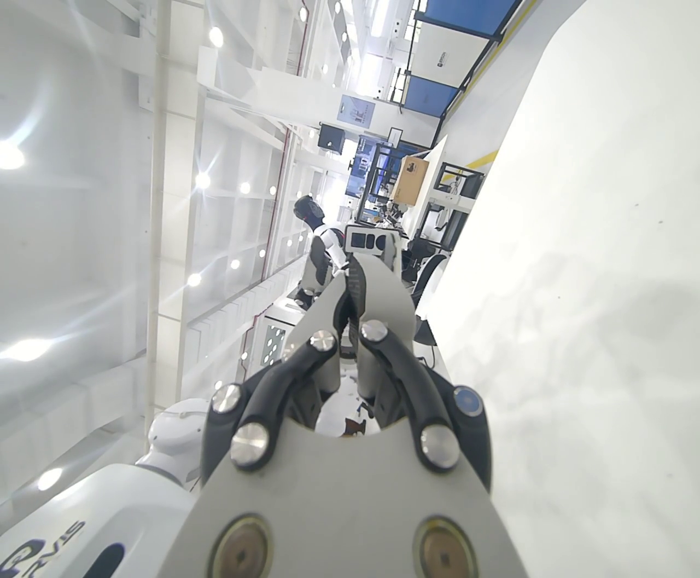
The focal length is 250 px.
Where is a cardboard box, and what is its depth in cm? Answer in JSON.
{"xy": [412, 173], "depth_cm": 169.2}
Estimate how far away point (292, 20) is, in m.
3.803
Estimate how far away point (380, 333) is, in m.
0.085
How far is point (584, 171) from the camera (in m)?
0.249
